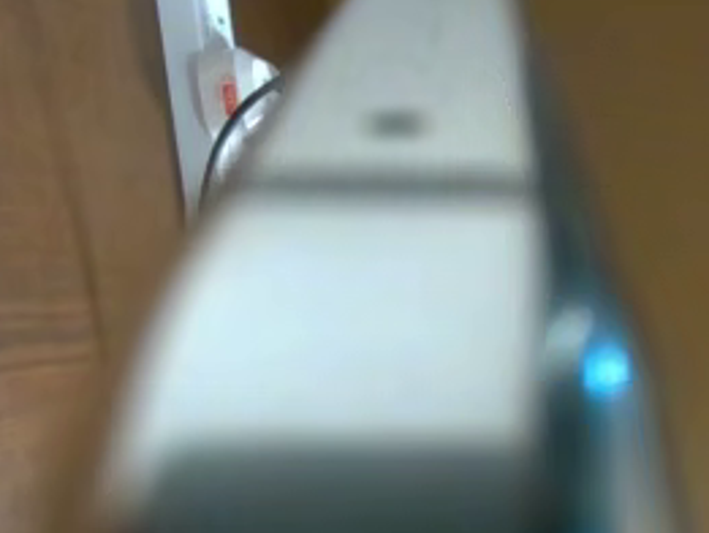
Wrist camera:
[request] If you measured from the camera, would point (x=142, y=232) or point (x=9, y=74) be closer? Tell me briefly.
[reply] It's point (x=9, y=74).
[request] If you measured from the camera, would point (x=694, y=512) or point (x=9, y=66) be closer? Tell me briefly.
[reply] It's point (x=9, y=66).
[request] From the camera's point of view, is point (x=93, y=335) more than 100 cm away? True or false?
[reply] false
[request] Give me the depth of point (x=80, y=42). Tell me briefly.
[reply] Looks like 46.6 cm.
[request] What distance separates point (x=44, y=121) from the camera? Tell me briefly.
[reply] Roughly 42.6 cm from the viewpoint.
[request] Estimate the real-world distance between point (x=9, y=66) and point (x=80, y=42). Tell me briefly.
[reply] About 6.6 cm, straight-line.
